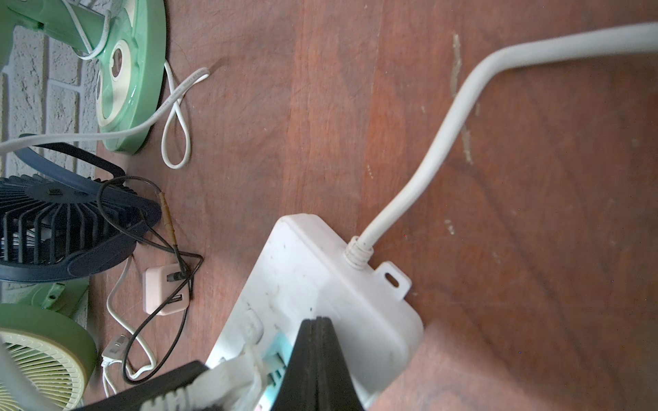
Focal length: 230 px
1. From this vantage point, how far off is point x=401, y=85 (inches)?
4.3
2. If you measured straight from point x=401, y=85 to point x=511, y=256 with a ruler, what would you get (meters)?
0.082
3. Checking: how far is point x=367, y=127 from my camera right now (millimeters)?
120
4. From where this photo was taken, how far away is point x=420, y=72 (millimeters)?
104
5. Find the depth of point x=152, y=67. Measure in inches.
10.0
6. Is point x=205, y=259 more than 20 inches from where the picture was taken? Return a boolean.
false
